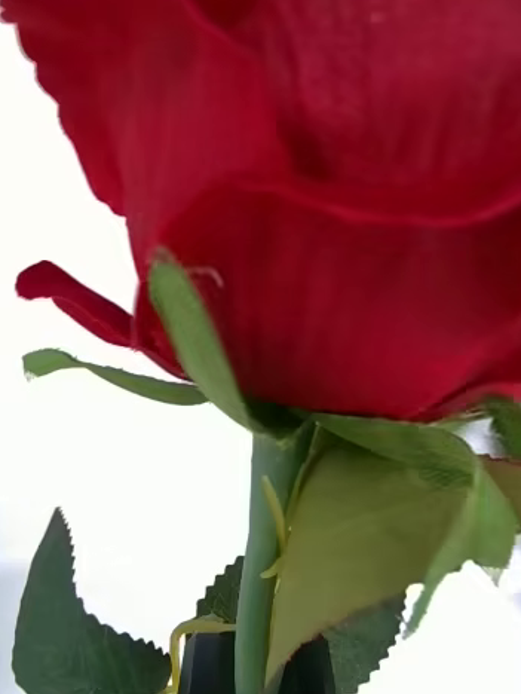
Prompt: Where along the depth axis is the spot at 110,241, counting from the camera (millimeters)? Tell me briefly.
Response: From where the picture was taken, the spot at 110,241 is about 289mm away.

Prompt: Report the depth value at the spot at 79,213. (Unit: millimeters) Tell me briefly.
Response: The spot at 79,213 sits 290mm from the camera.

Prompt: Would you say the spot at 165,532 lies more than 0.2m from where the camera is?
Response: Yes

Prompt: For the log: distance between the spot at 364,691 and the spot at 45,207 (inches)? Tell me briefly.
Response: distance from the spot at 364,691 to the spot at 45,207 is roughly 10.9in

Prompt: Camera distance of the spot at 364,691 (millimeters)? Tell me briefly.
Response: The camera is separated from the spot at 364,691 by 263mm.

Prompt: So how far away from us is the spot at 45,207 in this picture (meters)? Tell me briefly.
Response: Looking through the camera, the spot at 45,207 is about 0.290m away.

